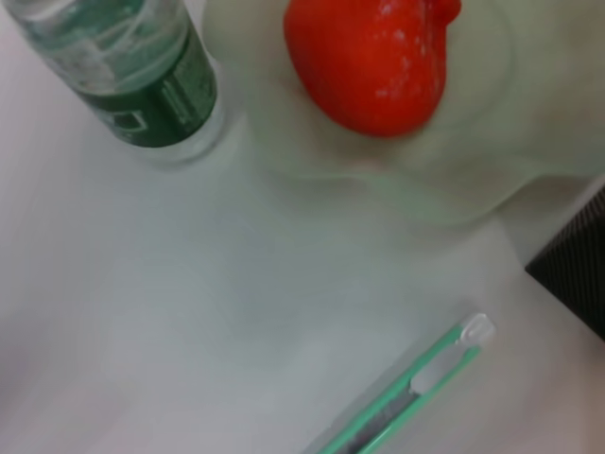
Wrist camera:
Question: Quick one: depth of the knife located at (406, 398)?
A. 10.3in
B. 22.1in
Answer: A.

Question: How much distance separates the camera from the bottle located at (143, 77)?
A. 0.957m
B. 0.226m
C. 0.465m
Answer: B.

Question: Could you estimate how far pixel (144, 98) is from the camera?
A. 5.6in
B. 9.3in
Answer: B.

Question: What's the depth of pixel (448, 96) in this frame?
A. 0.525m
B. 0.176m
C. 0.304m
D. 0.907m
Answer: C.

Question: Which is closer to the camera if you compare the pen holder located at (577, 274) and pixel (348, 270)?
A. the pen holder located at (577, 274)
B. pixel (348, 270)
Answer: A.

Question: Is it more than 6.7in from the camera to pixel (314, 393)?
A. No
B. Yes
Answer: B.

